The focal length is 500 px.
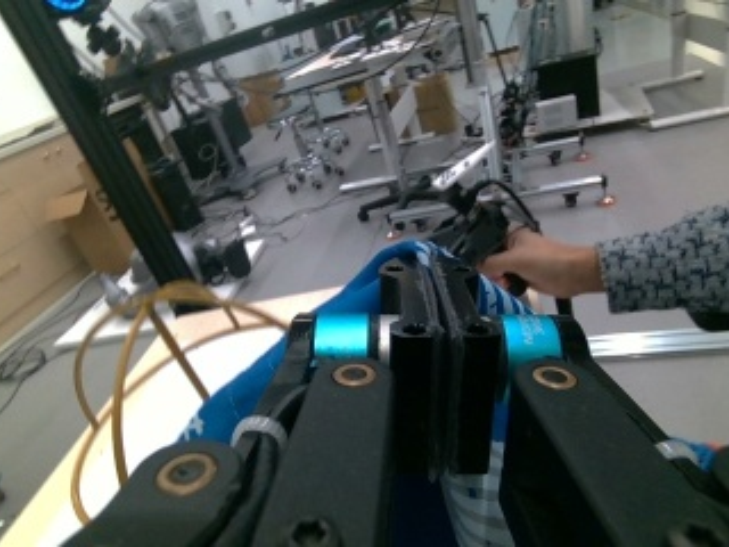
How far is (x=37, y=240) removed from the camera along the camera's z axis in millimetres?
2826

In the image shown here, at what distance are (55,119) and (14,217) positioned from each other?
1.008 metres

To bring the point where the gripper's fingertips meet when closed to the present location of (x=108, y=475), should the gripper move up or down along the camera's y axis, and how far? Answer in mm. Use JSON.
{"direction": "down", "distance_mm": 212}

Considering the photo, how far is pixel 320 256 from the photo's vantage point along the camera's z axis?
2353mm

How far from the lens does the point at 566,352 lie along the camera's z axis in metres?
0.086

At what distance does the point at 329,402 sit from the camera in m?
0.066

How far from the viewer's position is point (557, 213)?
79.49 inches

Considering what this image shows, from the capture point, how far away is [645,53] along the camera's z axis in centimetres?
356.8

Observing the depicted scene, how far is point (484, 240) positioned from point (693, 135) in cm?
235.2

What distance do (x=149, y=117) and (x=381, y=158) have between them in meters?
1.832

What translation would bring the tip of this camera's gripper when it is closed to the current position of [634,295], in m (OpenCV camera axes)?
(0.253, 0.014, 0.364)

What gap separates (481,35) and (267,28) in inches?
60.77

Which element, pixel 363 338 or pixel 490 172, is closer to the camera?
pixel 363 338

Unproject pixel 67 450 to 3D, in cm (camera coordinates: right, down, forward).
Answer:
(-98.7, 58.7, 165.6)

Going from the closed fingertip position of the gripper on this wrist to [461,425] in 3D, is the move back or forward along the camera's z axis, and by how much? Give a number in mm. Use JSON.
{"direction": "back", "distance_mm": 27}

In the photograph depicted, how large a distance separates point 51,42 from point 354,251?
54.48 inches

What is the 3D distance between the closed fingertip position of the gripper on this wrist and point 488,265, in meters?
0.433

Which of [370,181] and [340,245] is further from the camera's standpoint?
[370,181]

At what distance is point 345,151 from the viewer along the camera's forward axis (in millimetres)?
3805

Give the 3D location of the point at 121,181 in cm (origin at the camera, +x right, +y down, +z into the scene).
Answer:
(-65.4, -25.0, 134.7)

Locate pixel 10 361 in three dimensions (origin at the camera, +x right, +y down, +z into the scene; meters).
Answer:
(-1.678, 0.416, 2.368)

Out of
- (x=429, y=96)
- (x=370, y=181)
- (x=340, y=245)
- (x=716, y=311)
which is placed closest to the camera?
(x=716, y=311)

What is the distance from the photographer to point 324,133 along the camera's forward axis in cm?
399.0

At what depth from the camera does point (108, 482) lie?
0.532 meters

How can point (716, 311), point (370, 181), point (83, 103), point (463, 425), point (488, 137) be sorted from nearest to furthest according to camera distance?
point (463, 425) < point (716, 311) < point (83, 103) < point (488, 137) < point (370, 181)

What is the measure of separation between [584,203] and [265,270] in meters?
1.461

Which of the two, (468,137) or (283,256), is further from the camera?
(468,137)
